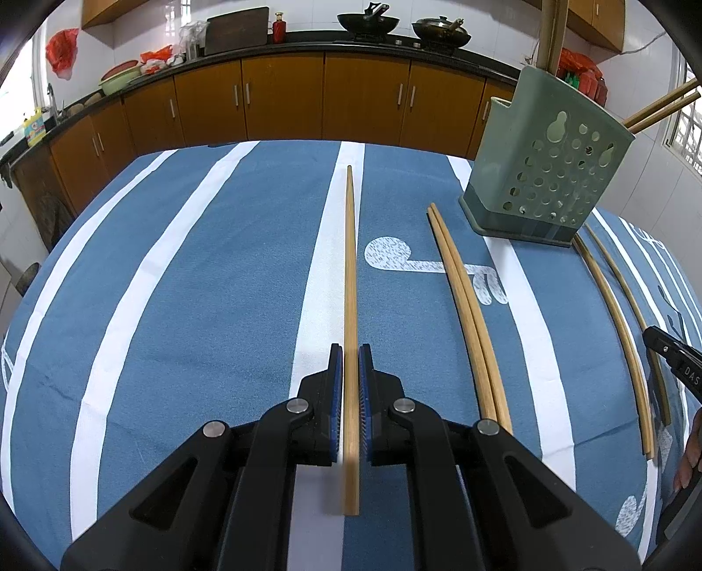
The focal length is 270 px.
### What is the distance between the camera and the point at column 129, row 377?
I'd estimate 10.7 cm.

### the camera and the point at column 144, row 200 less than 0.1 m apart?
no

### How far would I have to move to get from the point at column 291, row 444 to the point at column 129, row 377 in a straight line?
I'd say 11.7 cm.

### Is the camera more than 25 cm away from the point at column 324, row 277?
no

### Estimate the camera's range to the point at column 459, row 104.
It's about 101.3 cm away.

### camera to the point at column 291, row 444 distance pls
The point at column 291, row 444 sits about 6.2 cm away.

